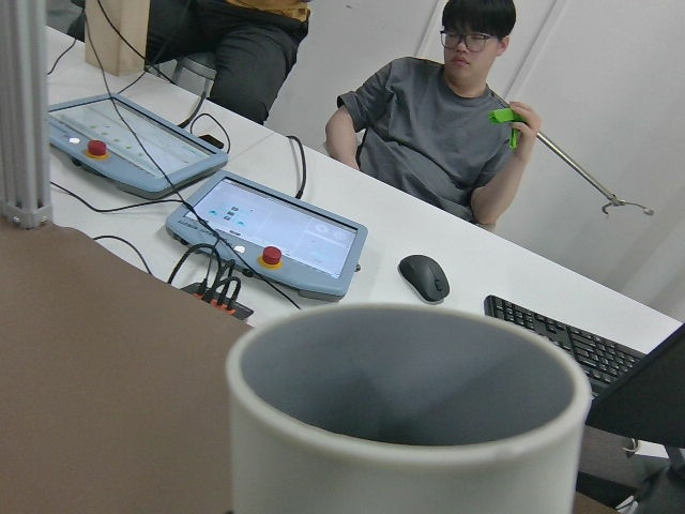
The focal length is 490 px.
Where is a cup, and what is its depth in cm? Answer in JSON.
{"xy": [371, 409], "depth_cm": 15.1}
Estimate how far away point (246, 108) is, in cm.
129.2
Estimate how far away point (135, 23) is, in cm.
112.7
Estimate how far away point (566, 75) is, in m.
2.022
